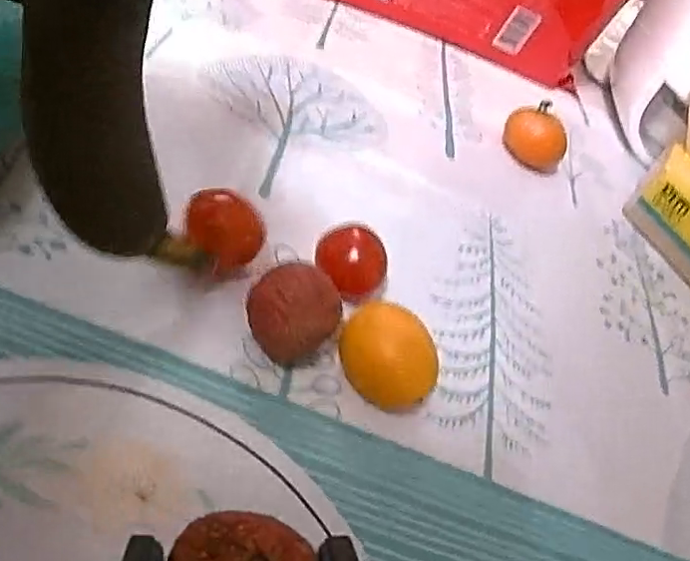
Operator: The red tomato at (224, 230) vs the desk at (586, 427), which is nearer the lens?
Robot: The red tomato.
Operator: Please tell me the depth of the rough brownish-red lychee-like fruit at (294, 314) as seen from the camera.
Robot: About 0.188 m.
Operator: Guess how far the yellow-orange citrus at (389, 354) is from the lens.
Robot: About 0.195 m.
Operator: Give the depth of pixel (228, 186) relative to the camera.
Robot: About 0.250 m.
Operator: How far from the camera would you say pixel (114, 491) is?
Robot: About 0.155 m.
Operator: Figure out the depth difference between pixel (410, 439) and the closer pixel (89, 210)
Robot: About 0.050 m.
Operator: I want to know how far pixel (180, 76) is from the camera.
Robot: About 0.292 m.
